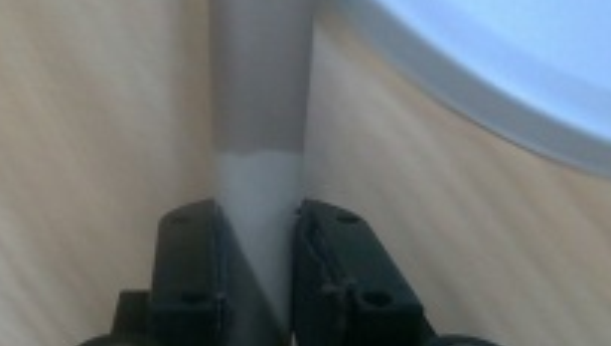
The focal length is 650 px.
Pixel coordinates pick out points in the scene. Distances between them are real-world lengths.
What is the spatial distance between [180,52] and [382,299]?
7.6 centimetres

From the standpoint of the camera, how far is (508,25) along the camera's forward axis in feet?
0.47

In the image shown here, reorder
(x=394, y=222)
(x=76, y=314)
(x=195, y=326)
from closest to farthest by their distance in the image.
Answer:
1. (x=195, y=326)
2. (x=76, y=314)
3. (x=394, y=222)

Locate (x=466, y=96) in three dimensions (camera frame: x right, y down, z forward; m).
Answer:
(0.031, -0.015, 0.139)

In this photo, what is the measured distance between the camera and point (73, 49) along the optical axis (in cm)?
12.7

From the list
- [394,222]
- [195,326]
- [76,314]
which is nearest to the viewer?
[195,326]

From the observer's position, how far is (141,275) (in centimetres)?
11.5

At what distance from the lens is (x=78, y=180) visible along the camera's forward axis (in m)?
0.12

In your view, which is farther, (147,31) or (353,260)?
(147,31)

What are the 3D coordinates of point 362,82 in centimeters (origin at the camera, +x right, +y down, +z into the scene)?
(1.1, -1.9, 14.1)

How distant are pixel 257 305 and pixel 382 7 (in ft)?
0.23

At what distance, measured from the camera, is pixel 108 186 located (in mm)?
119

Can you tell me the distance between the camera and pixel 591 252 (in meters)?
0.14

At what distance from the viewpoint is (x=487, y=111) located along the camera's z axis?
140 millimetres

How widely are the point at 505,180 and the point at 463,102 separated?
0.02m

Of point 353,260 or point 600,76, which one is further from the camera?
point 600,76

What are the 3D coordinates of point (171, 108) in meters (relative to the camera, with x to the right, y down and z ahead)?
(-0.027, -0.013, 0.128)

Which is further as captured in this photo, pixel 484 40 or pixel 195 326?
pixel 484 40

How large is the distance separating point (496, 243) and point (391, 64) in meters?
0.04

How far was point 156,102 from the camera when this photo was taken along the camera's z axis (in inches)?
5.02

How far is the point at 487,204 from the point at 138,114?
72 millimetres

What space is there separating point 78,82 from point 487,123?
83mm

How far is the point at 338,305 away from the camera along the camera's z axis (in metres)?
0.08
